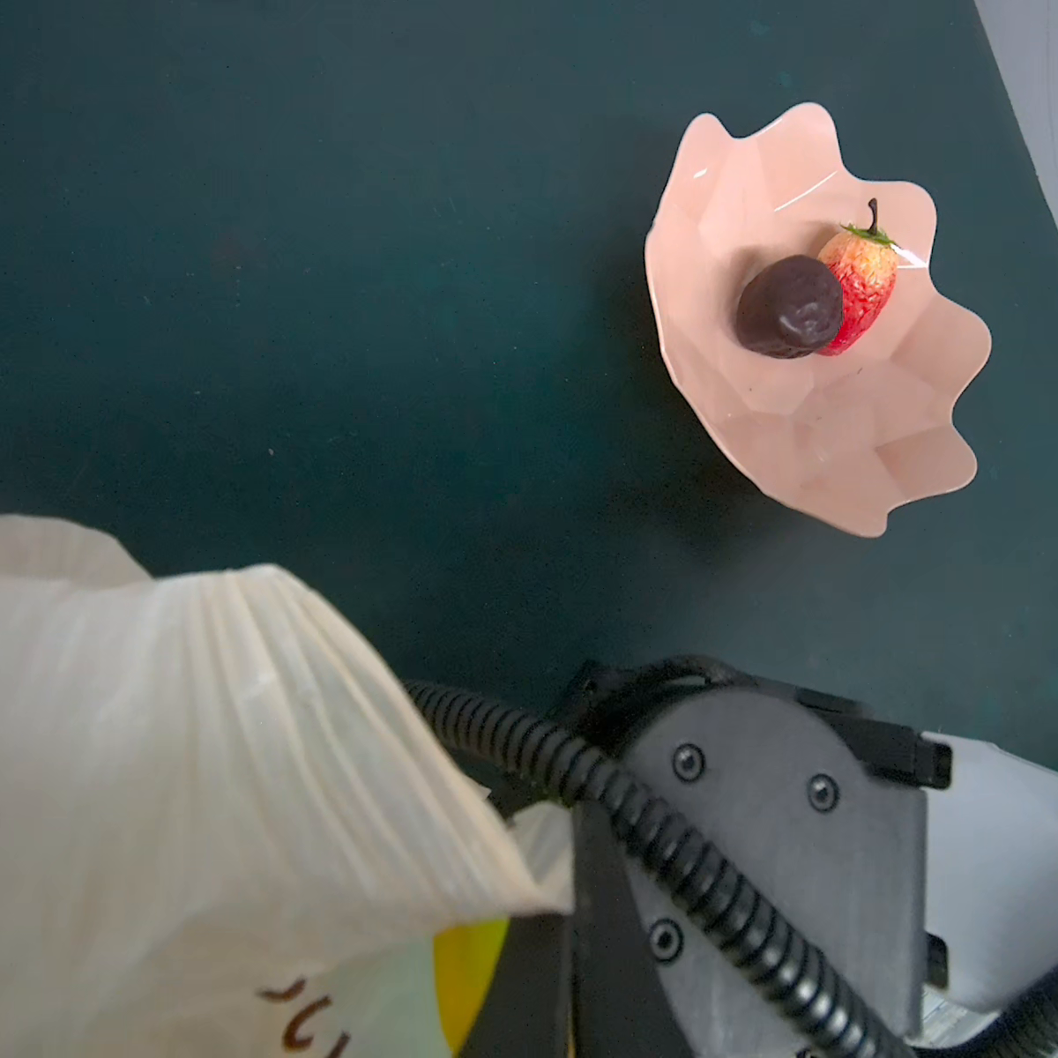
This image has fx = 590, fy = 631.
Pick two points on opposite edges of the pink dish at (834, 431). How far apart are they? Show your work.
Real size ≈ 22.5 cm
Edge pixels: (736, 138), (895, 506)
Apparent size = √((895 - 736)² + (506 - 138)²) = 401 px
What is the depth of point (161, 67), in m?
0.29
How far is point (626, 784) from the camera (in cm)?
10.0
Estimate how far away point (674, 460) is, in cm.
35.3
